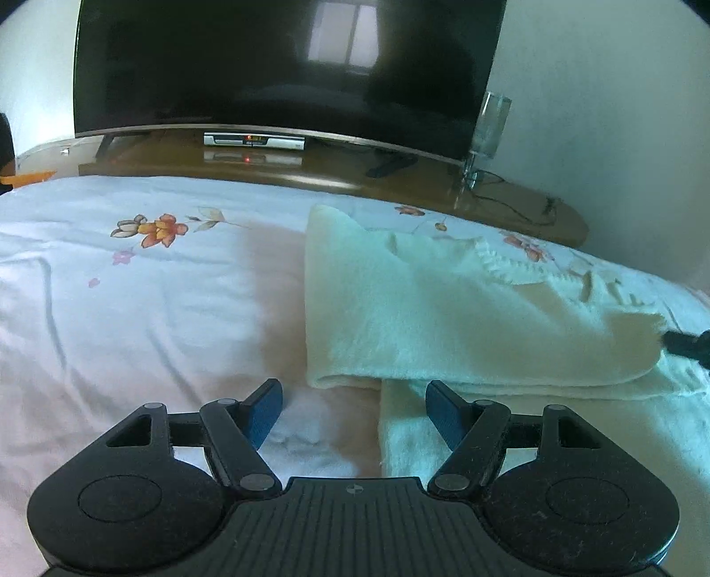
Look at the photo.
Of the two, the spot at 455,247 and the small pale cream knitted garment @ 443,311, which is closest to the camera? small pale cream knitted garment @ 443,311
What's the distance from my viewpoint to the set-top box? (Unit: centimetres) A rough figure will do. 74
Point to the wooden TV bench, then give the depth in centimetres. 309,171, 72cm
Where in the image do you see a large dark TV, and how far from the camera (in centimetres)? 284,63, 61cm
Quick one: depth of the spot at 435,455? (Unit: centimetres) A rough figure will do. 13
